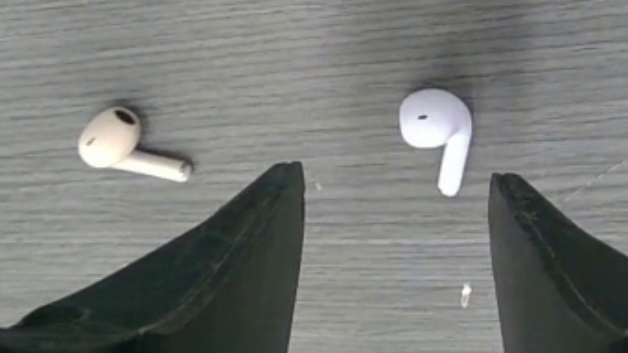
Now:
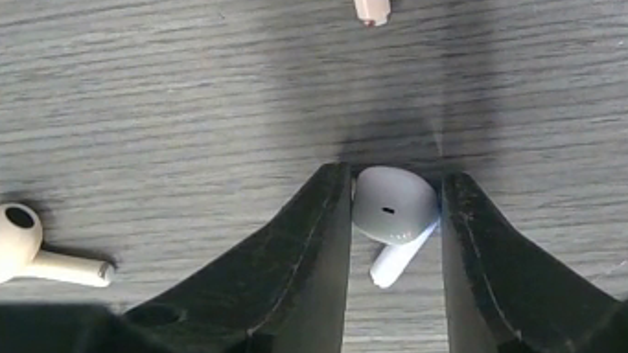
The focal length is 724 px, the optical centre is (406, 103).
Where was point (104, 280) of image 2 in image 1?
[183, 177]
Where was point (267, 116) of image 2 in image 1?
[323, 39]
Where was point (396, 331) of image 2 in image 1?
[414, 235]
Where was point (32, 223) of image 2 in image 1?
[132, 123]
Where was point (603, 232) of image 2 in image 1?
[583, 147]
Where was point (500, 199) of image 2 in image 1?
[501, 115]
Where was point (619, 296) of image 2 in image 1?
[598, 207]
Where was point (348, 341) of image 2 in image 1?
[375, 243]
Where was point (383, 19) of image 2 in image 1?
out of view
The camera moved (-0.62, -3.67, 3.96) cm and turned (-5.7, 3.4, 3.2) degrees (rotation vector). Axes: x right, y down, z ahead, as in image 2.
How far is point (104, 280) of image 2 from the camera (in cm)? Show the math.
In image 1: (183, 177)
Lens distortion: small
Corrected for the turn = (183, 177) rotated by (5.7, -3.4, -3.2) degrees = (139, 119)
Shift in y = 119 − 280 = -161 px
Pixels from centre = 119 − 103 = 16 px
Depth = (focal length × move down − pixels from centre × move ahead) ÷ shift = (724 × (-3.67) − 16 × 3.96) ÷ (-161) = (-2657.08 − 63.36) ÷ (-161) = -2720.44 ÷ (-161) = 16.9 cm
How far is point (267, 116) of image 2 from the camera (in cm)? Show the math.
In image 1: (323, 39)
Lens distortion: small
Corrected for the turn = (323, 39) rotated by (5.7, -3.4, -3.2) degrees = (272, -29)
Shift in y = -29 − 116 = -145 px
Pixels from centre = -29 − 103 = -132 px
Depth = (focal length × move down − pixels from centre × move ahead) ÷ shift = (724 × (-3.67) − (-132) × 3.96) ÷ (-145) = (-2657.08 − (-522.72)) ÷ (-145) = -2134.36 ÷ (-145) = 14.7 cm
